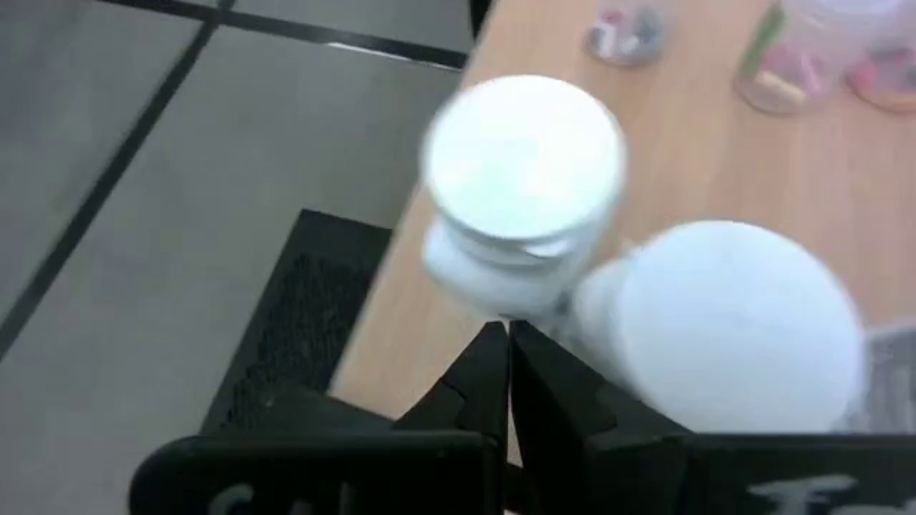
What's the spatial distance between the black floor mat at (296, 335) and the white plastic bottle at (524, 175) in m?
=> about 0.563 m
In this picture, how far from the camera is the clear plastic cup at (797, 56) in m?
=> about 0.175 m
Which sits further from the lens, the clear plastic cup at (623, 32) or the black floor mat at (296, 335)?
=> the black floor mat
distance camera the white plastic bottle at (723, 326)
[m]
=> about 0.073 m
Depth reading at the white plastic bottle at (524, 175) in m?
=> about 0.083 m
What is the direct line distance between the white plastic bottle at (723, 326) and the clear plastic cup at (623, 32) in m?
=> about 0.166 m
